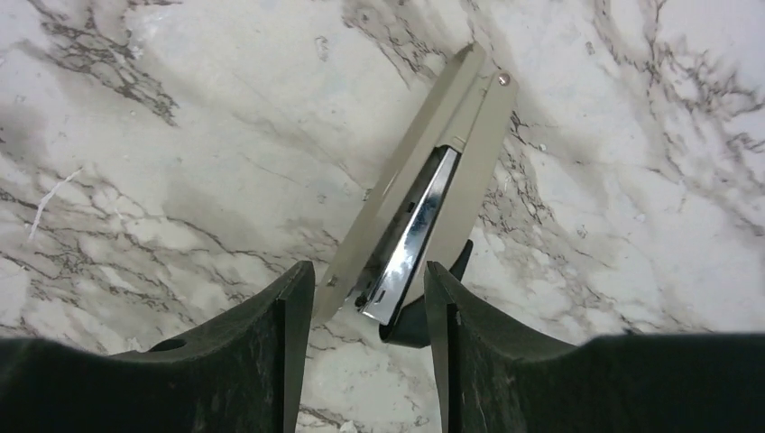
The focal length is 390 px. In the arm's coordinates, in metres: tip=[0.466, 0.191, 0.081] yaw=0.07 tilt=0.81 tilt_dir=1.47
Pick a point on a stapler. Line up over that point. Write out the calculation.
Stapler: at (415, 220)
Going straight down, the gripper lands at: (361, 254)
Gap right in the image ≈ 0.027 m
Gap up in the image ≈ 0.014 m
Image right, in the arm's axes = (cos(yaw), sin(yaw)) = (cos(0.07), sin(0.07)) = (0.998, 0.070)
Image up, in the arm's axes = (-sin(yaw), cos(yaw)) = (-0.070, 0.998)
Move = gap right * image right + gap up * image up = 0.027 * (0.998, 0.070) + 0.014 * (-0.070, 0.998) = (0.026, 0.016) m
New position = tip + move = (0.466, 0.191) + (0.026, 0.016) = (0.492, 0.207) m
Distance to move = sqrt(0.026^2 + 0.016^2) = 0.031 m
Lined up before moving (within 0.02 m)? 0.031 >= 0.02, so no
